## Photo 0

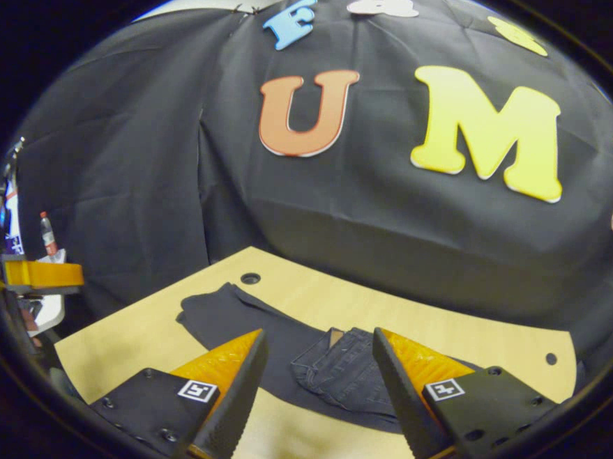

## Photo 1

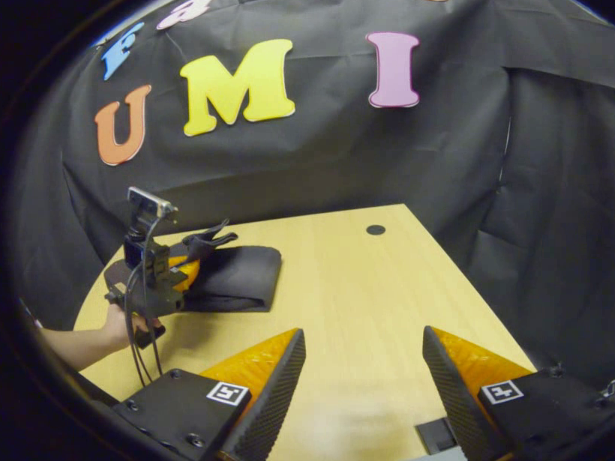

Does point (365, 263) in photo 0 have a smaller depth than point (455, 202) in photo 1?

Yes.

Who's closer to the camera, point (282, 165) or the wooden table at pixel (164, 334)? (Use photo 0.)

The wooden table at pixel (164, 334).

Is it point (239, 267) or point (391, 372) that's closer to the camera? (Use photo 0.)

Point (391, 372).

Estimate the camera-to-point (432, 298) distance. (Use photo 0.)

48.5 centimeters.

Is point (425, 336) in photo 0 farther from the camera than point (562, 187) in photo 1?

No.

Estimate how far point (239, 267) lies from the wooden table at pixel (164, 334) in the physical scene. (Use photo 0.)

32.6 centimeters.

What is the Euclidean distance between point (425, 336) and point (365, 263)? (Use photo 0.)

26.7 centimeters.

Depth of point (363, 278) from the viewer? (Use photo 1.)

50.5 centimeters.

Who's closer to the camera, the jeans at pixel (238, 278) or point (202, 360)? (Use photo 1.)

Point (202, 360).

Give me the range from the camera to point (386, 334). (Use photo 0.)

12.2 centimeters.

